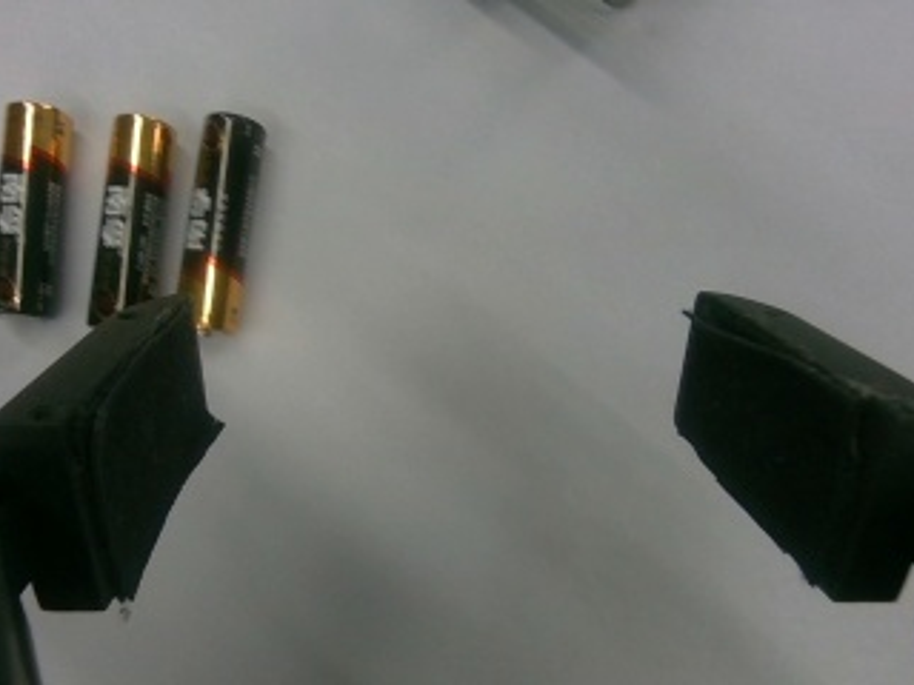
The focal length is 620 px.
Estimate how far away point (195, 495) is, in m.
0.145
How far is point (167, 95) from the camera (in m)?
0.152
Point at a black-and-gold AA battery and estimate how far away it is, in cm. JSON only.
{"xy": [141, 135], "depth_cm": 13.9}
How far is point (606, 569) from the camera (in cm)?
14.0
